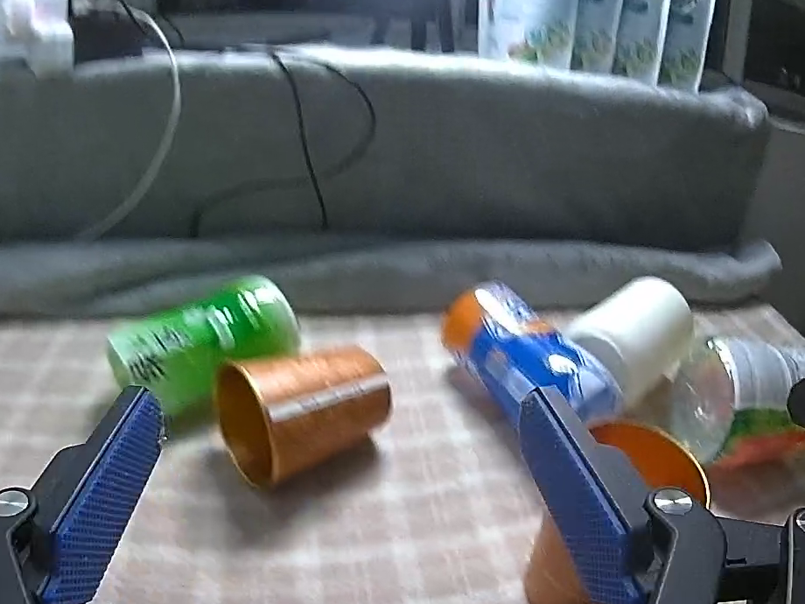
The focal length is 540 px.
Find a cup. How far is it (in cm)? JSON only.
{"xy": [286, 414], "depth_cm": 25.1}
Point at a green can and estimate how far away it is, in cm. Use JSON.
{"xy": [174, 351], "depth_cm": 29.5}
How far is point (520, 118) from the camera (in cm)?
42.8
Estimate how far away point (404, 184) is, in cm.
44.4
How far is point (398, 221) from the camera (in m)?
0.458
